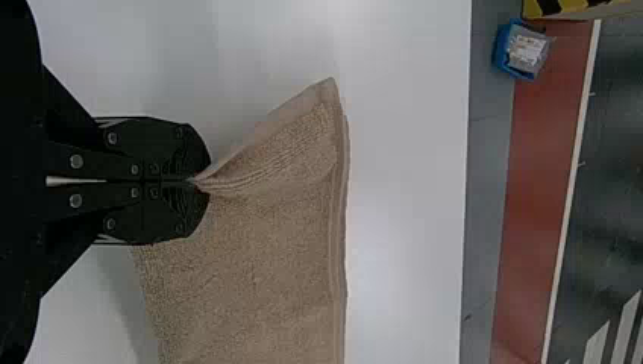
Q1. How far away from the viewer does point (508, 252) sit?
A. 1.15 meters
B. 0.62 meters
C. 2.17 meters
A1. C. 2.17 meters

Q2. What's the range from the camera to the towel seen at (264, 257)?
A. 0.49 meters
B. 0.13 meters
C. 0.07 meters
D. 0.25 meters
A2. D. 0.25 meters

Q3. Tell me the distance between the camera and point (361, 270).
A. 0.63 meters
B. 1.15 meters
C. 0.34 meters
A3. C. 0.34 meters

Q4. Estimate the camera's range to point (545, 111).
A. 2.05 meters
B. 0.53 meters
C. 1.04 meters
A4. A. 2.05 meters

Q5. Is point (555, 194) more in the foreground than point (501, 94)?
A. No
B. Yes
A5. A. No

Q6. Tell me the distance between the camera and point (296, 326).
A. 0.45 meters
B. 0.29 meters
A6. B. 0.29 meters

